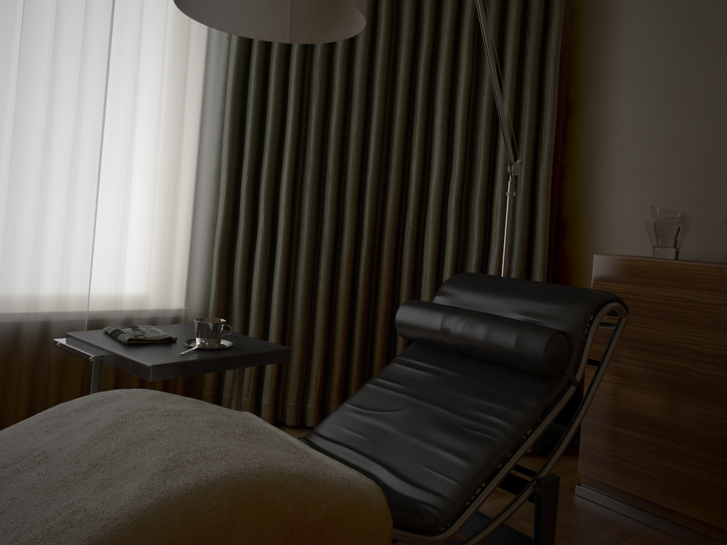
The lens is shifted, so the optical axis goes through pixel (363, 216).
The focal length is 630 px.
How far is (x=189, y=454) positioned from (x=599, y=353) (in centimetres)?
167

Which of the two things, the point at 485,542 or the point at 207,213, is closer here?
the point at 485,542

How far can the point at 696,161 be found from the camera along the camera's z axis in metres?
2.49

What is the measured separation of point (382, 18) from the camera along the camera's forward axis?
2.84 meters

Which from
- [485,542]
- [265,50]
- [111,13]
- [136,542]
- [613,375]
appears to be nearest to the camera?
[136,542]

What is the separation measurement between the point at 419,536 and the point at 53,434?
0.76 m

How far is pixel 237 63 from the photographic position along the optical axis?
287 centimetres

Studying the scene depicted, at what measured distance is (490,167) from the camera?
2.86 m

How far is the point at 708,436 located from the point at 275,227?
1.87 metres

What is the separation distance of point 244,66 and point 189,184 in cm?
60

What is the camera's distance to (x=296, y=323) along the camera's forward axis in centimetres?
281

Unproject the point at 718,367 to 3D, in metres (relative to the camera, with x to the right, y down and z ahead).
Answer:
(1.12, 0.48, 1.97)

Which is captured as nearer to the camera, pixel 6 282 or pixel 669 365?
pixel 669 365

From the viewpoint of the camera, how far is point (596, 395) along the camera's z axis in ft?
7.47

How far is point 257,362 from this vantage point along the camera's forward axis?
192 cm

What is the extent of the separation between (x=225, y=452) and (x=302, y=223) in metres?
1.76

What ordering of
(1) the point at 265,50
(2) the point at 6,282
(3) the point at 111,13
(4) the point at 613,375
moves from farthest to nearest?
(1) the point at 265,50 → (3) the point at 111,13 → (2) the point at 6,282 → (4) the point at 613,375

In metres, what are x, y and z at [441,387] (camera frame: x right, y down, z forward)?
(0.22, 0.49, 1.78)

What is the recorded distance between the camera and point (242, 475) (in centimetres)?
103

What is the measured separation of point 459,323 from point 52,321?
170 cm

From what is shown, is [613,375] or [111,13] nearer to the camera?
[613,375]

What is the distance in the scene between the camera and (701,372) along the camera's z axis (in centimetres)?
201

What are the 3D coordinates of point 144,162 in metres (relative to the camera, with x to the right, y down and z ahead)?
(-0.96, -0.24, 2.76)
